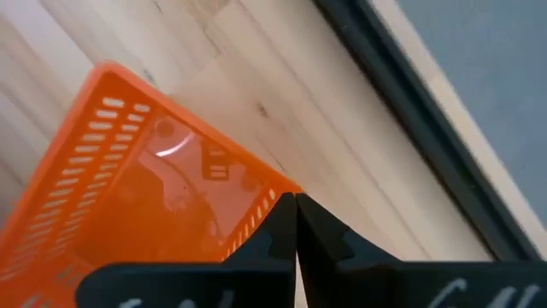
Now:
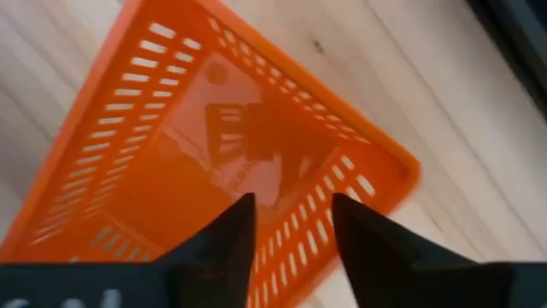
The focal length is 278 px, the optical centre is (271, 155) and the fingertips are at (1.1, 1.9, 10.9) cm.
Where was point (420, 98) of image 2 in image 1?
[342, 153]
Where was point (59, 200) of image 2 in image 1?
[25, 241]
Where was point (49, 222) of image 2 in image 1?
[14, 261]
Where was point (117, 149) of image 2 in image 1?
[80, 194]
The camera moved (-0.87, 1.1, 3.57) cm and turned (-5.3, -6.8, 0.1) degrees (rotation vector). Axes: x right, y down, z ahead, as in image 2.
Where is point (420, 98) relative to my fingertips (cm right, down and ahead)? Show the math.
In image 1: (342, 153)
Lens distortion: small
With the camera's turn undone = (342, 153) rotated by (5.3, 6.8, -0.1) degrees = (379, 126)
Disparity in x = 379 − 420 = -41 px
Pixels from centre = 379 − 271 = 108 px
Depth = (focal length × move right − pixels from centre × move ahead) / disparity = (278 × (-0.87) − 108 × 3.57) / (-41) = (-241.86 − 385.56) / (-41) = -627.42 / (-41) = 15.3 cm
Right of the camera = (x − centre x) × depth / focal length = (420 − 271) × 15.3 / 278 = 8.2 cm
Down from the camera = (y − centre y) × depth / focal length = (98 − 155) × 15.3 / 278 = -3.1 cm
From the fingertips = (right, down, depth) − fingertips = (8.2, -3.1, 15.3) − (1.1, 1.9, 10.9) = (7.1, -5.0, 4.4) cm
Between the fingers? no
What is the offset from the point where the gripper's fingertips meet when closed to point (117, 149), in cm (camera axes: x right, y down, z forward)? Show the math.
In image 1: (80, 194)
Lens distortion: small, but the parallax is too slight for a reliable depth
Estimated depth ≈ 13.8 cm
Right of the camera = (x − centre x) × depth / focal length = (117 − 271) × 13.8 / 278 = -7.6 cm
Down from the camera = (y − centre y) × depth / focal length = (149 − 155) × 13.8 / 278 = -0.3 cm
From the fingertips = (right, down, depth) − fingertips = (-7.6, -0.3, 13.8) − (1.1, 1.9, 10.9) = (-8.7, -2.2, 2.9) cm
Between the fingers? no
